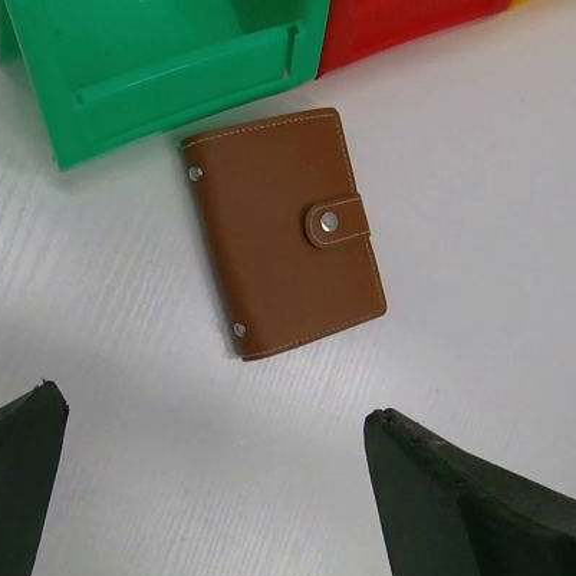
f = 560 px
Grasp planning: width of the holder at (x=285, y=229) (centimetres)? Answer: 7.9 centimetres
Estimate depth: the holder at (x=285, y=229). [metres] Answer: 0.260 metres
